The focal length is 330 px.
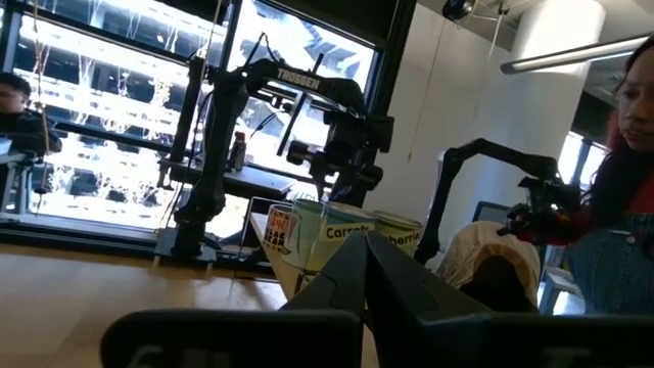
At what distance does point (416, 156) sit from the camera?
108.58 inches

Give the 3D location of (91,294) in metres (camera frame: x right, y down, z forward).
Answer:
(-0.372, 0.168, 0.510)

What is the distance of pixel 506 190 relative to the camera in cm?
293.2

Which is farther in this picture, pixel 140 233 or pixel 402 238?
pixel 140 233

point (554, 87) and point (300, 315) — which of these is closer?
point (300, 315)

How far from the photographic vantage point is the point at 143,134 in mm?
2609

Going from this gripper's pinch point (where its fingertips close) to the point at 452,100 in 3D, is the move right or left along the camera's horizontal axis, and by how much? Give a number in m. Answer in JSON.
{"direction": "right", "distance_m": 1.032}

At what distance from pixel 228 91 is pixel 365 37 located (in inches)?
95.69

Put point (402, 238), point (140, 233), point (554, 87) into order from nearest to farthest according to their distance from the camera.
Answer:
point (402, 238)
point (140, 233)
point (554, 87)

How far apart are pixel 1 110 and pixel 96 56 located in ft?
2.70

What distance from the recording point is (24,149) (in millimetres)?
1696

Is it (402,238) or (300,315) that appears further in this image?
(402,238)

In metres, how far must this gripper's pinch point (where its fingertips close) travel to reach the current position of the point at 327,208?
0.26

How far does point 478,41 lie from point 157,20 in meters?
2.64

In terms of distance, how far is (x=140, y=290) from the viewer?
0.56 meters

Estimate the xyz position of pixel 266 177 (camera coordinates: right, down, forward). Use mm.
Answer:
(-263, -41, 1361)

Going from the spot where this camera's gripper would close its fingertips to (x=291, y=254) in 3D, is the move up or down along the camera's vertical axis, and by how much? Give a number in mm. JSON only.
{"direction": "down", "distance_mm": 70}

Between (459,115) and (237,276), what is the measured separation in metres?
2.62

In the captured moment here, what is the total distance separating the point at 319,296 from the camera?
0.06 m

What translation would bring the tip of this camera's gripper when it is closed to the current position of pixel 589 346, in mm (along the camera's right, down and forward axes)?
(18, -2, -74)

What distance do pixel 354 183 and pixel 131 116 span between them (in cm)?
255.6

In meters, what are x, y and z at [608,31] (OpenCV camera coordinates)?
(2.202, -1.235, 2.586)

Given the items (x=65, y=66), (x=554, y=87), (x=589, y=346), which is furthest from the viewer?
(x=554, y=87)

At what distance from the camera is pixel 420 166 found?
9.112 ft

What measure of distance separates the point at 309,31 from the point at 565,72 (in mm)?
2134

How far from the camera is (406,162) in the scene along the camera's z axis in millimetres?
2736

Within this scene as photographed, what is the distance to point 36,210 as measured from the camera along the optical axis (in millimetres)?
2320
